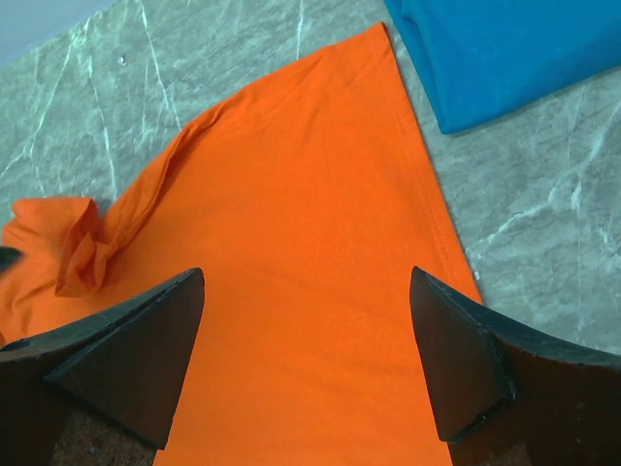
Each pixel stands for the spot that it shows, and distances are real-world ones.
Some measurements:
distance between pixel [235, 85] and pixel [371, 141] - 6.6 inches.
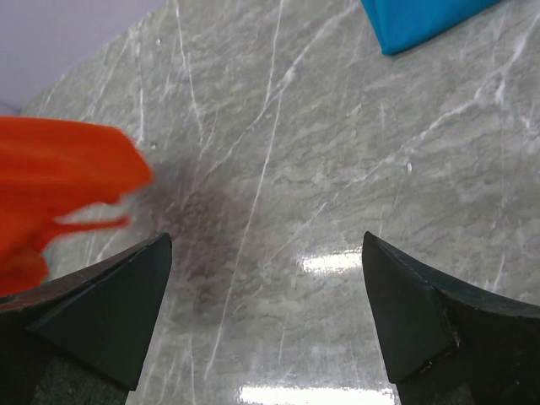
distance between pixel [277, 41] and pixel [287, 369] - 14.7 inches.
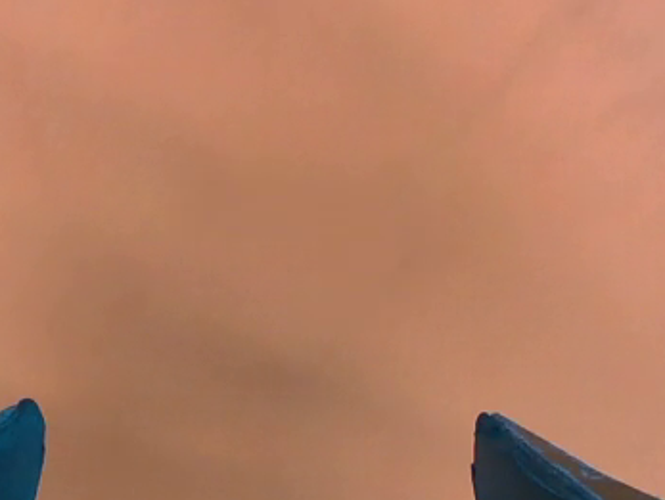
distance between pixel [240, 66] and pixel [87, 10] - 2.0 inches.
